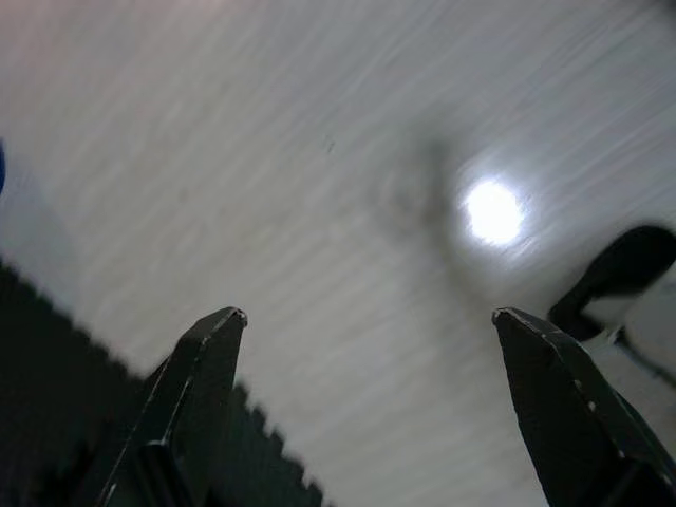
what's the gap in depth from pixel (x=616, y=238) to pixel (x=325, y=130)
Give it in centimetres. Just about 9.4 cm.
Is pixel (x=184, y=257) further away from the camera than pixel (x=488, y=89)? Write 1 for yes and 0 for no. 1
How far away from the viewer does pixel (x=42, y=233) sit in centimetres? Close to 83.5 cm.
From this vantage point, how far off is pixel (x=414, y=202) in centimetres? About 60.0 cm.
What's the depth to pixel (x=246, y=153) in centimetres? 66.6 cm.
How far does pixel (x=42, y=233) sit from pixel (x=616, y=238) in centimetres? Roughly 97.9 cm.
